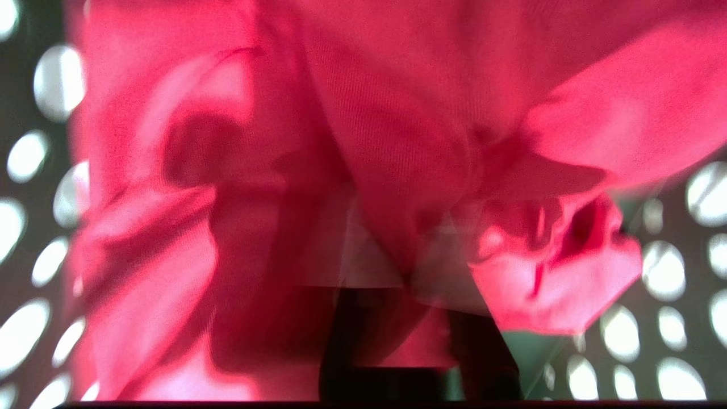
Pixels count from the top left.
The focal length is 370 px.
From the camera, how far is the point at (147,231)? 10.9cm
How far is it from the point at (147,231) over to the point at (515,159)? 11.2cm
Please give distance of the point at (237,161) from the point at (207,178). 1.0cm
How far does the point at (258,210) lie from the point of view of this shot? 11.1cm
What's the depth of the point at (184,237) in this frame? 10.9cm
If I'm looking through this camera, how far away is the point at (237,161)? 10.7cm
